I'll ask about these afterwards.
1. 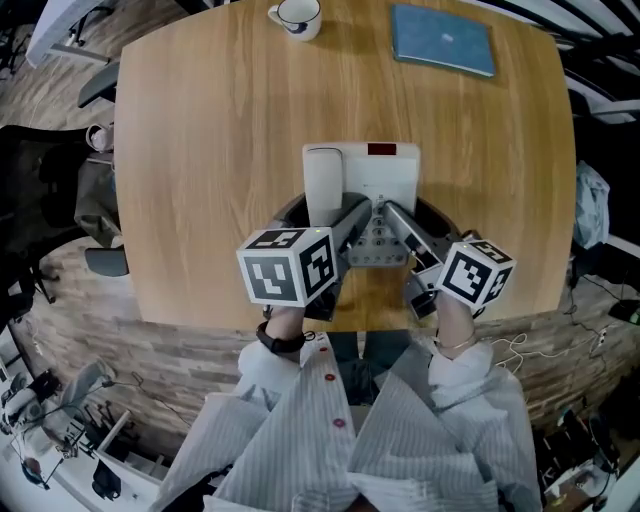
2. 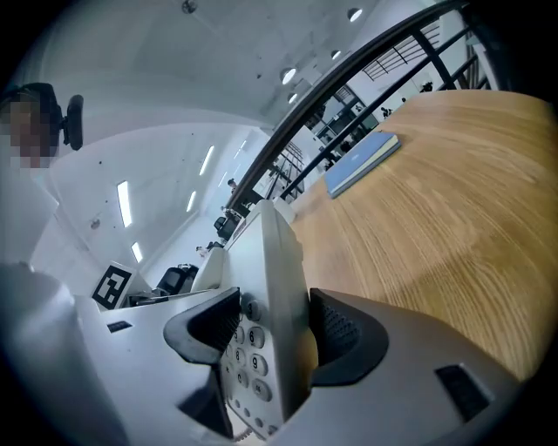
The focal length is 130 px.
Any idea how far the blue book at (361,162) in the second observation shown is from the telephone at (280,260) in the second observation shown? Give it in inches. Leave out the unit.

12.7

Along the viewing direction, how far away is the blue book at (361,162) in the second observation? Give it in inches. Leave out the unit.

10.7

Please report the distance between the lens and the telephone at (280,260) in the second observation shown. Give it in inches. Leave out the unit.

3.5

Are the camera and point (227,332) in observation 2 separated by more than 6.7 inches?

No.

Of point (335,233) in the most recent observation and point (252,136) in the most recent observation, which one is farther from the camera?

point (252,136) in the most recent observation

